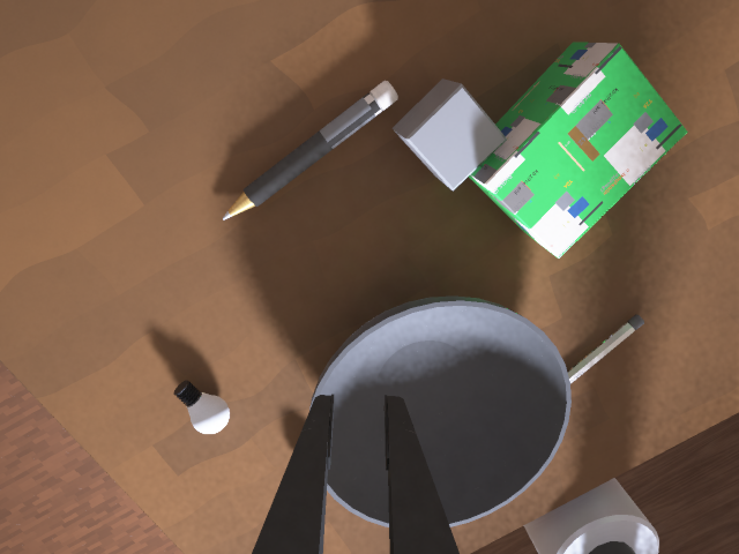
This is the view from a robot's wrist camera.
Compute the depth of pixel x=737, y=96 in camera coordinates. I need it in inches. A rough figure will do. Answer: 15
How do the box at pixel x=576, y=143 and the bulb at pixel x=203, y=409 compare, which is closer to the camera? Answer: box
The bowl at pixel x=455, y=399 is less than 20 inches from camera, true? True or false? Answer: True.
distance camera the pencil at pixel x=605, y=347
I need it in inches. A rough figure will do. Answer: 16
